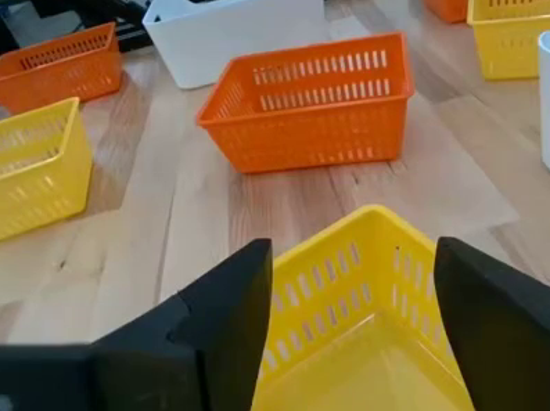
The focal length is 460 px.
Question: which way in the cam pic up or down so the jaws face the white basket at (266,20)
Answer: Up in the wrist-cam view.

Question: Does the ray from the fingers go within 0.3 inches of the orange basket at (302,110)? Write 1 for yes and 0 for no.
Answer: 0

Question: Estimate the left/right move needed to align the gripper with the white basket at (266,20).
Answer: For the white basket at (266,20): 2.3 inches left.

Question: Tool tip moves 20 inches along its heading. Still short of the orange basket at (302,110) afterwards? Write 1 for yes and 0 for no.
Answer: 0

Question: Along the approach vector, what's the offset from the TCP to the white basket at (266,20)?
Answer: Around 16.3 inches to go.

